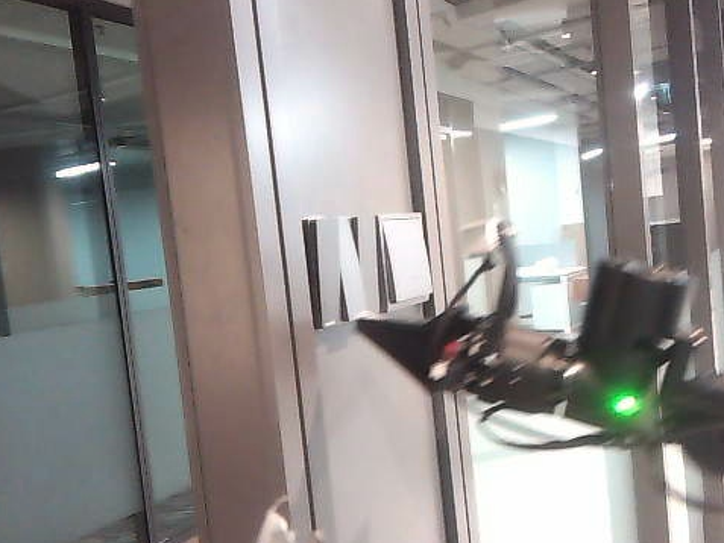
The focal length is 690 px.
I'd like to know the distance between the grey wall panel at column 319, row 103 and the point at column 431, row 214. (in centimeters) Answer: About 19.8 cm, straight-line.
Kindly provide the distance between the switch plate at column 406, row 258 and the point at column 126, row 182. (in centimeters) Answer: approx 306.9 cm
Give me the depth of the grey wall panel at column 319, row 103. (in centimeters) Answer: Depth: 61.3 cm.
